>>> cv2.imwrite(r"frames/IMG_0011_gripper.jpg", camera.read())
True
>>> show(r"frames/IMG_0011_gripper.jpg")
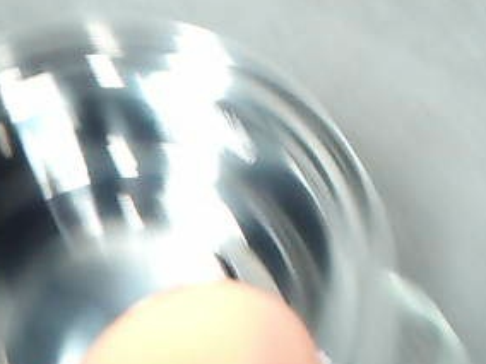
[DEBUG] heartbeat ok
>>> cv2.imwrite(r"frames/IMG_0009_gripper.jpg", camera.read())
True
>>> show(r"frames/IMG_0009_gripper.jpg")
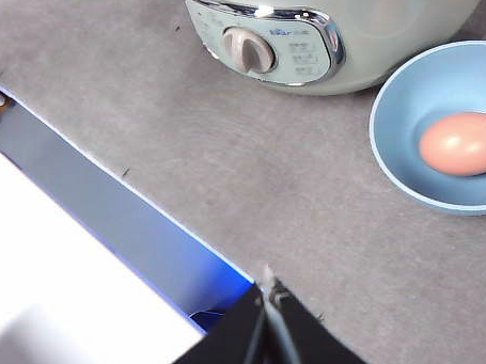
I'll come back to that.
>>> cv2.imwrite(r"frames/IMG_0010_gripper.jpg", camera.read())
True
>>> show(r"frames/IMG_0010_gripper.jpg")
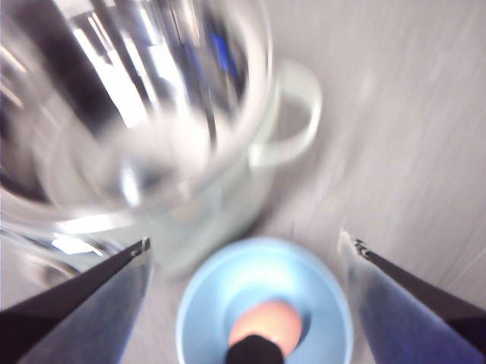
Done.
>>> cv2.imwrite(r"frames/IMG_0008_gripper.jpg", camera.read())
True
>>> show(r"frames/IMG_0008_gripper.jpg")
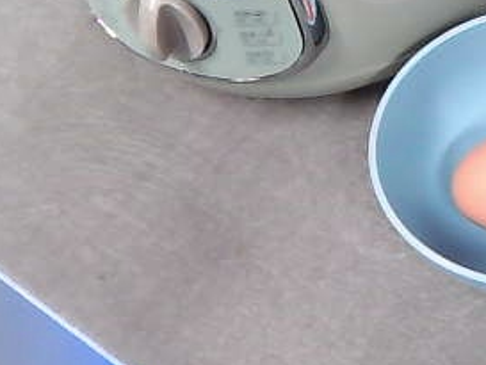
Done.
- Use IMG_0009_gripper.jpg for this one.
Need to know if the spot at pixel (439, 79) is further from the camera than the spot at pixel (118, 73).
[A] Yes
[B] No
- [B]
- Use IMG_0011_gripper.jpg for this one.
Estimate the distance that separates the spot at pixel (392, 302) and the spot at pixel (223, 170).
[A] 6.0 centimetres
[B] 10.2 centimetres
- [B]
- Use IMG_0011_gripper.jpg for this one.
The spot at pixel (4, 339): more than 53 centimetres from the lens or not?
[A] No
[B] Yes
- [A]
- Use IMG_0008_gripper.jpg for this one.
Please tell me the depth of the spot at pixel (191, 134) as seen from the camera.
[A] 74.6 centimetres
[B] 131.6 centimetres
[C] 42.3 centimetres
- [C]
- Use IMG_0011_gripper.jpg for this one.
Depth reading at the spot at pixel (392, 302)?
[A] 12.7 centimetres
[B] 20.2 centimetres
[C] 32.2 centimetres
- [C]
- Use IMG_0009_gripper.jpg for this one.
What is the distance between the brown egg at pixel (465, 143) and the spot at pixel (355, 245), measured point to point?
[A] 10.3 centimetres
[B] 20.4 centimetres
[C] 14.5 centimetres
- [A]
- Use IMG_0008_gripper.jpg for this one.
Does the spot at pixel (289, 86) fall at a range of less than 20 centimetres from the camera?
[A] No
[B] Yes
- [A]
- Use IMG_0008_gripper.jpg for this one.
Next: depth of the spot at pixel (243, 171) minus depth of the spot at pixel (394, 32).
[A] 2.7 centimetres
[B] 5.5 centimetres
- [B]
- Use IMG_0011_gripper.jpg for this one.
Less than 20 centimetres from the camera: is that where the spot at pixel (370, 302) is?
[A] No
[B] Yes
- [A]
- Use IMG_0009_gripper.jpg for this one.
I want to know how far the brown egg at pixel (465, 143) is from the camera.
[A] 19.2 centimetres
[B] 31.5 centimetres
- [B]
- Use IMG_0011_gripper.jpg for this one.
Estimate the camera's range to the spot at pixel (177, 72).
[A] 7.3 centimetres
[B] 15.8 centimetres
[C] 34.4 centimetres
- [C]
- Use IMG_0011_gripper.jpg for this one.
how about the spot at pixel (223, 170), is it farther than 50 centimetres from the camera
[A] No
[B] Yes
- [A]
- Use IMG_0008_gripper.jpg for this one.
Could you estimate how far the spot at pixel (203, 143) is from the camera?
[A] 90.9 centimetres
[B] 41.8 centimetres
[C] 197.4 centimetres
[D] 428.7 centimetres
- [B]
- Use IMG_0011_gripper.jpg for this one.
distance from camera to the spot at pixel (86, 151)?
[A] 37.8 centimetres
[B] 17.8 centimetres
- [A]
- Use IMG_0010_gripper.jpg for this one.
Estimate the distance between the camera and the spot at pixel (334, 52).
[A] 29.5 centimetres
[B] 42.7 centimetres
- [B]
